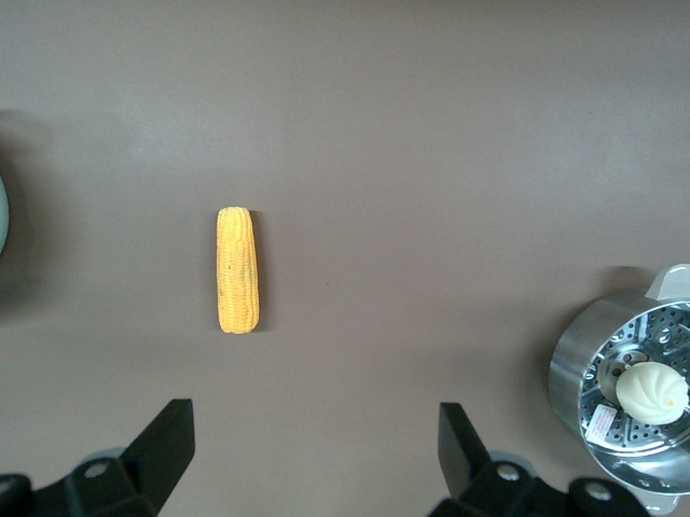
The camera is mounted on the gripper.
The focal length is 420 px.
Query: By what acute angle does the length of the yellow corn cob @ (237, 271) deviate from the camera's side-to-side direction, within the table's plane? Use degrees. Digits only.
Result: 90
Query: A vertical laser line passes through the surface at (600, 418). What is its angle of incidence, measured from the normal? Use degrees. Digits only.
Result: 6
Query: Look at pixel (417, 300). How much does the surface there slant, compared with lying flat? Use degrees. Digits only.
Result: 0
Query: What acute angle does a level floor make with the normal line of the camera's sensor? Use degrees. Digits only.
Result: 83
